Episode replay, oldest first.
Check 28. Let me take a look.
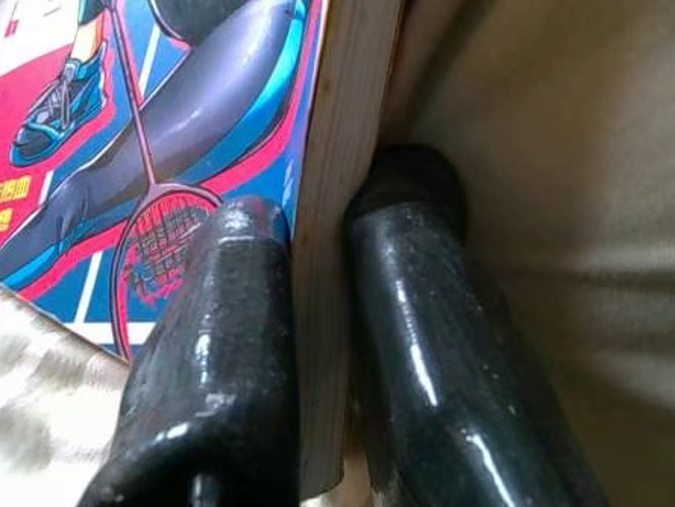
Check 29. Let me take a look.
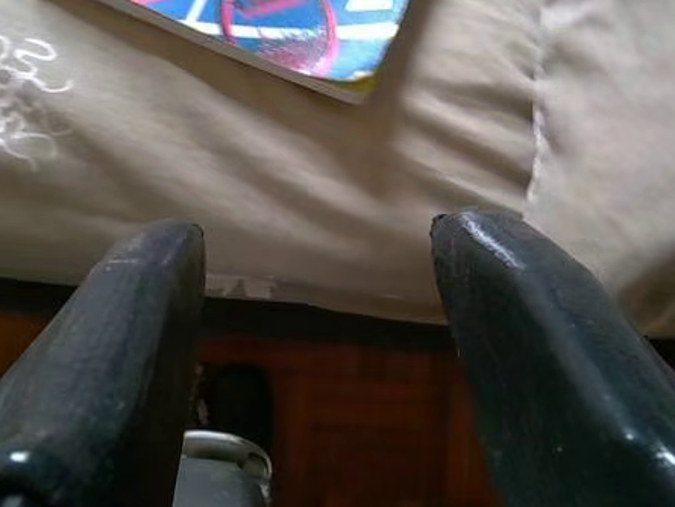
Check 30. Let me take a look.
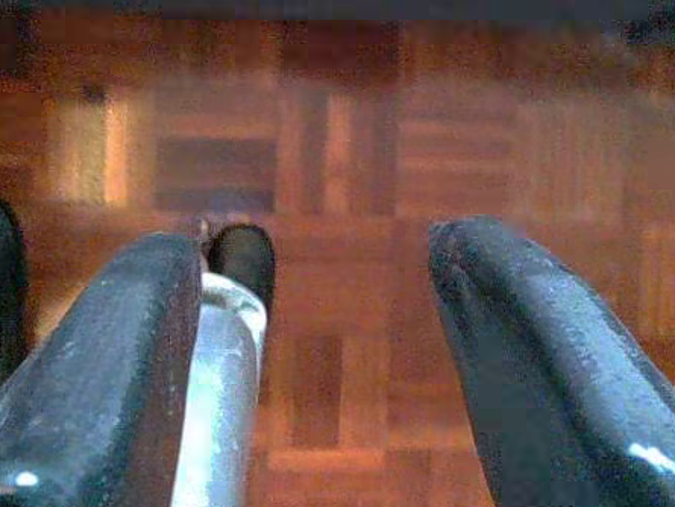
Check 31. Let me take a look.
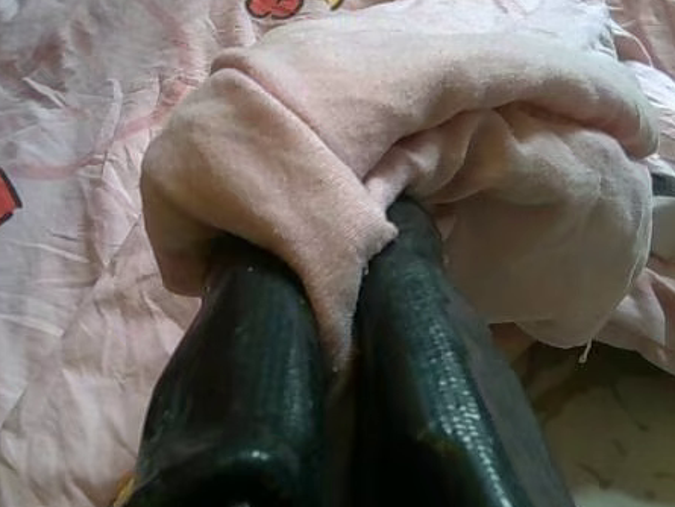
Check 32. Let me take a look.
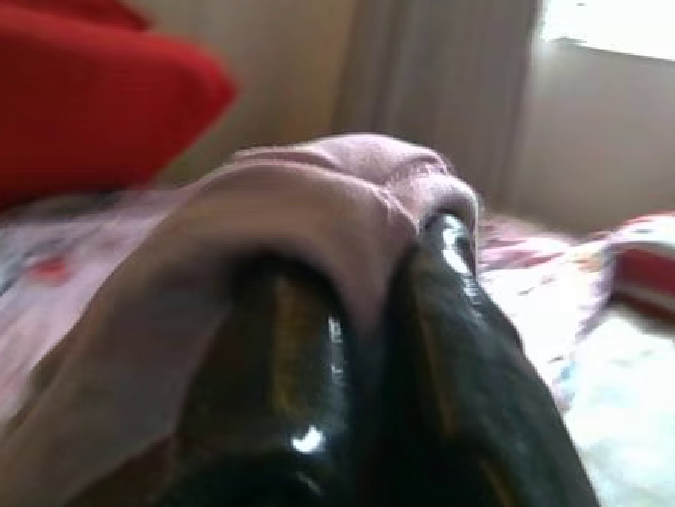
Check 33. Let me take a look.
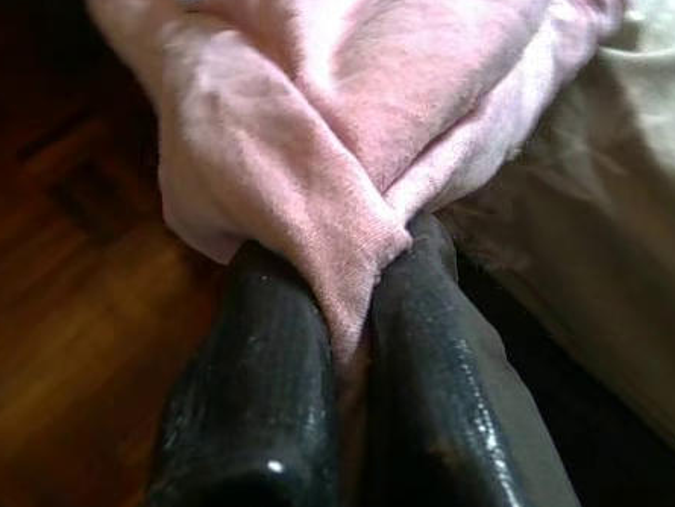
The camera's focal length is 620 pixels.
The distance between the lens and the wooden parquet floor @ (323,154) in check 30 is 65.4 cm.
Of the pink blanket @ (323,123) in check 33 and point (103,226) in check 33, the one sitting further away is point (103,226) in check 33.
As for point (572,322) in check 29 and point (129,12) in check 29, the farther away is point (129,12) in check 29.
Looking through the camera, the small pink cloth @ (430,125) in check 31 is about 9.2 cm away.
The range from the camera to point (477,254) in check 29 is 8.5 cm.
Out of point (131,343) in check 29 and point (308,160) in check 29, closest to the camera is point (131,343) in check 29.
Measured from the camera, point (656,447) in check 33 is 59.7 cm away.
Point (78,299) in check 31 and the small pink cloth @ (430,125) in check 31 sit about 29.0 cm from each other.
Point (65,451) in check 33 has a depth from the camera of 80.1 cm.
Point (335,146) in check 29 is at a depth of 24.7 cm.
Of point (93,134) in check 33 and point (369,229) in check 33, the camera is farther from point (93,134) in check 33.
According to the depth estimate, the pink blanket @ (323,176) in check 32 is 8.4 cm from the camera.
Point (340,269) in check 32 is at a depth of 7.1 cm.
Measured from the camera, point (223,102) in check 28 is 10.9 cm away.
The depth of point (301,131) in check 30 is 64.7 cm.
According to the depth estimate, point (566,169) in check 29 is 21.8 cm from the camera.
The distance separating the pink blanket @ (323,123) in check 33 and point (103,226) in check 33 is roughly 85.5 cm.
